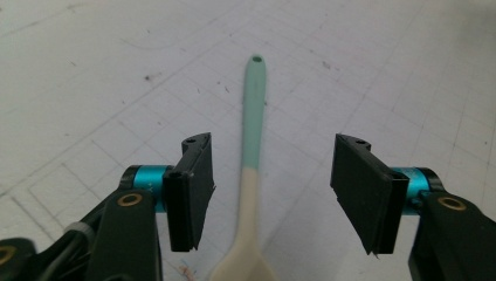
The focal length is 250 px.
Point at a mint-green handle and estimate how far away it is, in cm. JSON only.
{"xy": [254, 98], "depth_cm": 18.6}
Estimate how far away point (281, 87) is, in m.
0.197
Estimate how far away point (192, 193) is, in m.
0.074
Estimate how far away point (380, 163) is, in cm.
7.8
